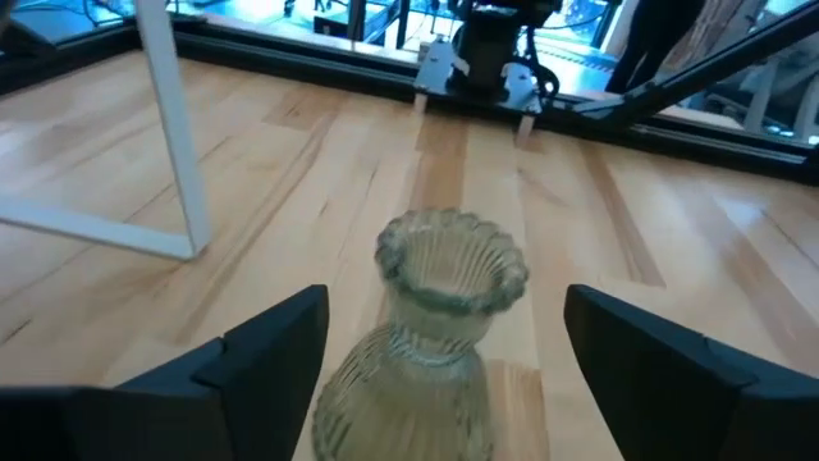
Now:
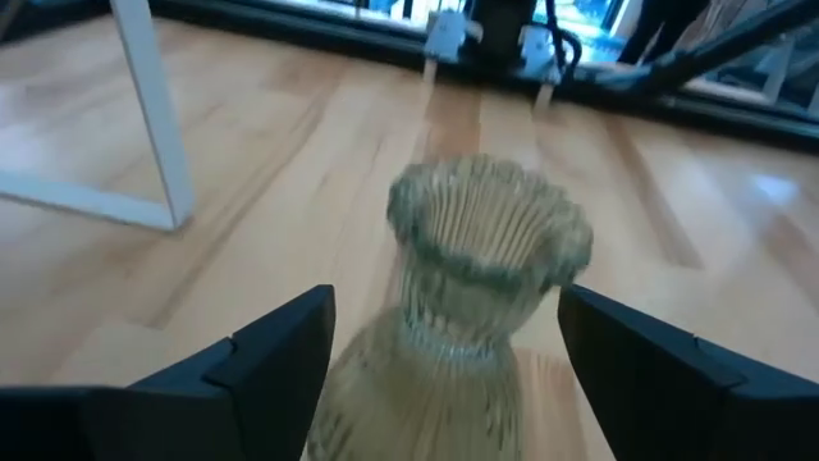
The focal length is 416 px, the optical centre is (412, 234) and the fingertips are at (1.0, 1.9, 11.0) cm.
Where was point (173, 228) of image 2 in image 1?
[192, 256]
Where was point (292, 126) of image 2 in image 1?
[294, 158]
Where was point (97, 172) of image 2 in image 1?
[123, 206]
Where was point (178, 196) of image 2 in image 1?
[198, 228]
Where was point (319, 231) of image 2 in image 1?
[320, 254]
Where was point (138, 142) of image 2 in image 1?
[159, 177]
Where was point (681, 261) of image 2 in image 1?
[644, 280]
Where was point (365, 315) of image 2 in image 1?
[362, 328]
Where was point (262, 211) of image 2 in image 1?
[270, 239]
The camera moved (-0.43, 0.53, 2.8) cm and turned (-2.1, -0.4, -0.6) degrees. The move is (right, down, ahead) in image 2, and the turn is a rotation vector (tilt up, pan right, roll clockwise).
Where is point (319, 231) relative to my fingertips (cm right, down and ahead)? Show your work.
Match in image 1: (320, 254)
Lens distortion: small
With the camera's turn undone = (320, 254) rotated by (2.1, 0.4, 0.6) degrees = (323, 238)
Shift in y = 238 - 231 = 7 px, too small to triangulate
Depth: about 21.7 cm
Right of the camera = (x - centre x) * depth / focal length = (319 - 412) * 21.7 / 416 = -4.9 cm
Down from the camera = (y - centre y) * depth / focal length = (231 - 234) * 21.7 / 416 = -0.2 cm
From the fingertips = (right, down, depth) - fingertips = (-4.9, -0.2, 21.7) - (1.0, 1.9, 11.0) = (-5.9, -2.1, 10.7) cm
Would the fingertips close on that exact spot? no
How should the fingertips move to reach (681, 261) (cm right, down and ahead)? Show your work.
Match in image 1: (644, 280)
Lens distortion: small
With the camera's turn undone = (644, 280) rotated by (2.1, 0.4, 0.6) degrees = (647, 267)
Shift in x = 647 - 681 = -34 px
Pixels from centre = 647 - 412 = 235 px
Depth = (focal length * move right - pixels from centre * move ahead) / shift = (416 * (-0.43) - 235 * 2.8) / (-34) = (-178.88 - 658) / (-34) = -836.88 / (-34) = 24.6 cm
Right of the camera: about 16.1 cm
Down from the camera: about 1.6 cm
From the fingertips = (right, down, depth) - fingertips = (16.1, 1.6, 24.6) - (1.0, 1.9, 11.0) = (15.1, -0.3, 13.6) cm
Would the fingertips close on that exact spot? no
